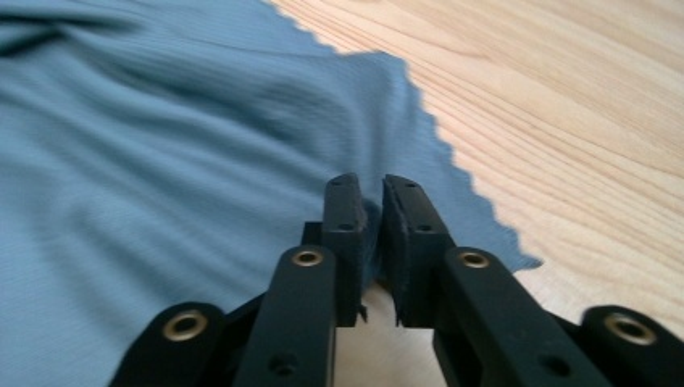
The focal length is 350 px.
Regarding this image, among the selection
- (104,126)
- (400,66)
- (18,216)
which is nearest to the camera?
(18,216)

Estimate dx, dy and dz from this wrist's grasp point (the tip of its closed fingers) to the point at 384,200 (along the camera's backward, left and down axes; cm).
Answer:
(1.5, -0.3, -0.4)

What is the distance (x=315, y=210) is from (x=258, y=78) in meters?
0.058

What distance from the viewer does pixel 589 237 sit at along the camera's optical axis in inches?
5.11

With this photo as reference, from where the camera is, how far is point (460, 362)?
2.47 inches

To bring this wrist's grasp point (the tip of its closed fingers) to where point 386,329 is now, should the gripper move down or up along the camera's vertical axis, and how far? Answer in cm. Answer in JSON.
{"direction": "down", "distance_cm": 3.7}

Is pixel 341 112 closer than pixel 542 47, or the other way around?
pixel 341 112

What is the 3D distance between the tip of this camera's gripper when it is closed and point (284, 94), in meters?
0.053

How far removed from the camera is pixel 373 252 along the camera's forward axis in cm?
10.0

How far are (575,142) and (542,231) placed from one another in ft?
0.156

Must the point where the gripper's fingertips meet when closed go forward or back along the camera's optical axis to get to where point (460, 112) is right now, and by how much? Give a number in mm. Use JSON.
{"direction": "forward", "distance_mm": 41}

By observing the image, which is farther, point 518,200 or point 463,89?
point 463,89

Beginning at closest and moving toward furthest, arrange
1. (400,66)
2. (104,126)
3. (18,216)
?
(18,216) < (104,126) < (400,66)

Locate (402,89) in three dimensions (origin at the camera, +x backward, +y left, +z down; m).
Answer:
(-0.141, -0.025, -0.042)

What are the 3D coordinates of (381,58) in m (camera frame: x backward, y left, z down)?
(-0.148, -0.017, -0.057)

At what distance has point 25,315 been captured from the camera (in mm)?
91

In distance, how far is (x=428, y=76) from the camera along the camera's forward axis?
0.529ft

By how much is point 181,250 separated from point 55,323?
0.035 meters

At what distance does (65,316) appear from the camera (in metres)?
0.091

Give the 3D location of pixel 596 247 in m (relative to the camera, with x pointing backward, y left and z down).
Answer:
(-0.128, -0.094, 0.020)

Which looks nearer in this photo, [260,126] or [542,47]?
[260,126]

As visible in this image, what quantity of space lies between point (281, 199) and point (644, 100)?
0.174m

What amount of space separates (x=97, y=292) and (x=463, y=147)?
135 mm

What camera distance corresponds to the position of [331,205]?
3.32 inches

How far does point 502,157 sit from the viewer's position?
0.144 m

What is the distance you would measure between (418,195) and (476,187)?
5.7cm

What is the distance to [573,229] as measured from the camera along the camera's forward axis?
0.429 ft
